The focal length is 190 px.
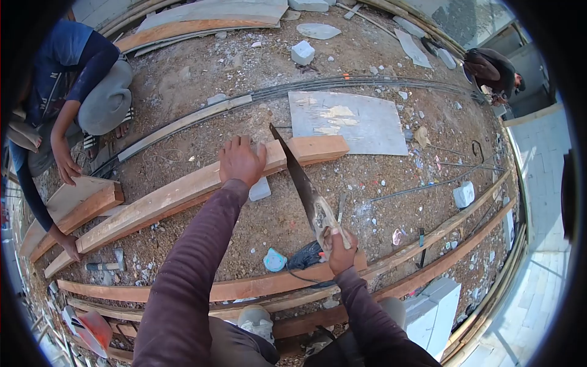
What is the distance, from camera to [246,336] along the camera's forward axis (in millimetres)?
277

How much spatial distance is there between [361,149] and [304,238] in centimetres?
39.0

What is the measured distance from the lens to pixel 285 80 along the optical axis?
2.158ft

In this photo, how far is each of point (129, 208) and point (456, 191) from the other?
1.417 meters

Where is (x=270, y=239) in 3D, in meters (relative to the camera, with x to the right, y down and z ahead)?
(-0.061, 0.135, 0.595)

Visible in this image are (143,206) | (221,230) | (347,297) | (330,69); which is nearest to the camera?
(221,230)

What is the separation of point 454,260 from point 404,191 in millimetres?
471

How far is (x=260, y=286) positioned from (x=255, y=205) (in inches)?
10.12

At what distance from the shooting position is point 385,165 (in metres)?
0.672

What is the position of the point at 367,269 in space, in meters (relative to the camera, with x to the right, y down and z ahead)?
(0.268, 0.246, 0.568)

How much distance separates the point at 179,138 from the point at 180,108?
13.8 cm

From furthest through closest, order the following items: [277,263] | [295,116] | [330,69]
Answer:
[330,69], [295,116], [277,263]

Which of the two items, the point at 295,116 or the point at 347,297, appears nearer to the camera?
the point at 347,297

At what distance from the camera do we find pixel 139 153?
0.560m

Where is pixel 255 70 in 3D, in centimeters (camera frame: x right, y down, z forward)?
(-14.0, -52.6, 64.3)

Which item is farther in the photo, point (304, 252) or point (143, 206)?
point (304, 252)

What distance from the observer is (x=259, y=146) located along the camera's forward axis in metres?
0.427

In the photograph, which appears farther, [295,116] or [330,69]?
[330,69]

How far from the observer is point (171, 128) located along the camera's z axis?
1.867 ft

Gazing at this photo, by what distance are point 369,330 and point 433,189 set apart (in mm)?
740

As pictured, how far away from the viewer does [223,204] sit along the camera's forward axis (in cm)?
32.7

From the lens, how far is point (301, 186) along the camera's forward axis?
0.486 metres

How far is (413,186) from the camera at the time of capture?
0.686m
